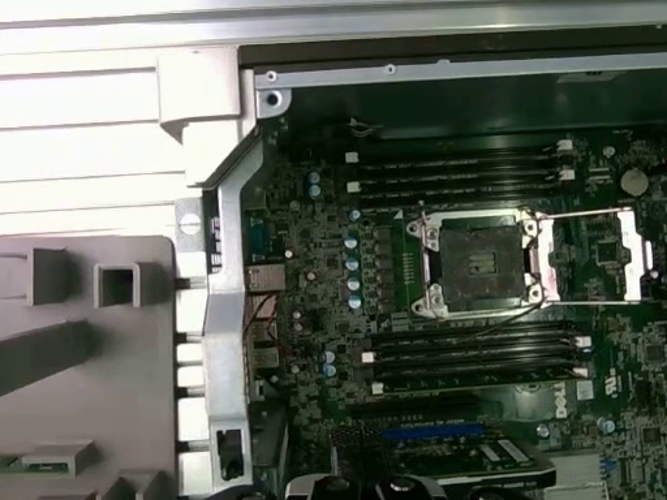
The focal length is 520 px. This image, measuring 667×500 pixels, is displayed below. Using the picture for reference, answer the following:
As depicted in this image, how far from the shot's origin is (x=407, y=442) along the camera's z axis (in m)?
0.346

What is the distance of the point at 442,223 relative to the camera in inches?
14.36

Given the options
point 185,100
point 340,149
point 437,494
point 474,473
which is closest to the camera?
point 437,494

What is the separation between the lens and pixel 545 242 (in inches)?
14.20

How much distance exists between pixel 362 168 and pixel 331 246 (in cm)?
5.9

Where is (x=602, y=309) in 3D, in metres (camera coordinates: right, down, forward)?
(0.192, 0.042, 0.370)

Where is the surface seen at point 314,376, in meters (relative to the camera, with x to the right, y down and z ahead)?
(-0.013, 0.088, 0.361)

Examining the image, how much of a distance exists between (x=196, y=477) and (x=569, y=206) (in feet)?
1.097

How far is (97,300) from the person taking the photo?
0.332 meters

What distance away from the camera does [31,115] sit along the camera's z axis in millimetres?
378

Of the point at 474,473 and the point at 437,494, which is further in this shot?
the point at 474,473

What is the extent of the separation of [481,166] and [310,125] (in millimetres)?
131

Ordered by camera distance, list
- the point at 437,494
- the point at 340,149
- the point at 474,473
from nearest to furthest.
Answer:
the point at 437,494 < the point at 474,473 < the point at 340,149

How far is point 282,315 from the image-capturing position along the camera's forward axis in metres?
0.358

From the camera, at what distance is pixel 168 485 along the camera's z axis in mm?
369

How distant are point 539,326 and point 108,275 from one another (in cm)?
29.8

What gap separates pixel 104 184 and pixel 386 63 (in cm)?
25.3

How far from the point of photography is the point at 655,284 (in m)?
0.371

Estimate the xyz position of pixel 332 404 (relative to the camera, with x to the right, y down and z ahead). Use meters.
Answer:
(0.000, 0.108, 0.361)

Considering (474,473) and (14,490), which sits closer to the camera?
(474,473)

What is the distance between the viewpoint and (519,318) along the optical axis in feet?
1.200

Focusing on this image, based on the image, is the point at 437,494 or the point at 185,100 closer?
the point at 437,494

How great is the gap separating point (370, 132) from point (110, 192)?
196mm
